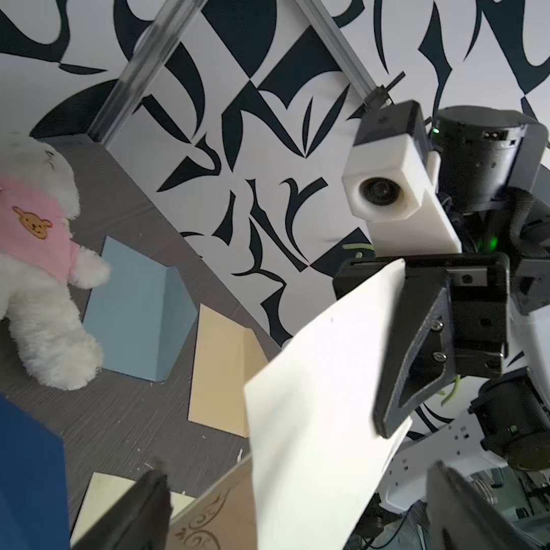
[request] Tell me the width of the paper at (140, 316) in the real world. (in cm)
[reply] 16 centimetres.
[request] What's the depth to the paper at (140, 316)? (in cm)
[reply] 54 centimetres.
